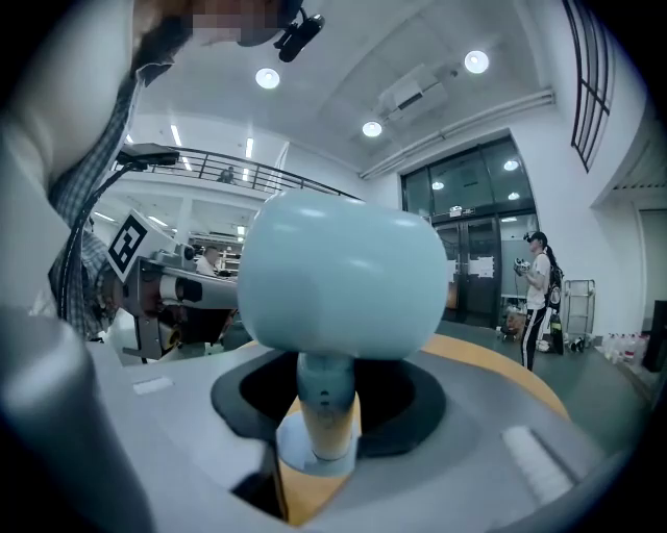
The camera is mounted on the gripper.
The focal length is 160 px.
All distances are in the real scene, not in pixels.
- What's the length of the vector from point 302,166 to point 306,171?
- Roughly 0.20 m in a straight line.
- does point 337,385 sit further than 0.1 m away from the lens
- nope
- Find how much deeper point 306,171 is than point 229,395 in this image.
- Depth difference is 3.80 m.
- How far does point 302,166 lie from the point of view of this shot?
- Point 302,166 sits about 3.81 m away.
- need distance point 471,197 to point 278,129
- They're about 5.04 m apart.
- Which lies at the greater depth: point 370,187 or point 278,129?
- Point 370,187 is the farther one.
- Camera distance of point 471,197?
- Maybe 2.48 m.
- What is the Euclidean distance between point 337,385 and point 229,395?
- Around 0.05 m, point to point.
